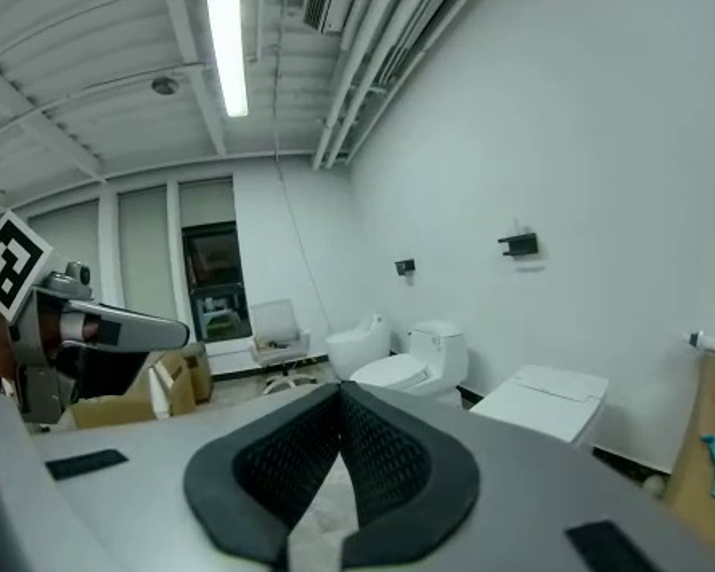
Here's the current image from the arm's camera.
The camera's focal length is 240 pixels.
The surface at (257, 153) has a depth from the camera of 2.47 m.
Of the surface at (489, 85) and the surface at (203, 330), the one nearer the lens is the surface at (489, 85).
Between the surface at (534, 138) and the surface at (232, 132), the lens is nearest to the surface at (534, 138).
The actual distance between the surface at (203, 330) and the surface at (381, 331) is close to 2.06 m.
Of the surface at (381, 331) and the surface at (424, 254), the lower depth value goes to the surface at (424, 254).
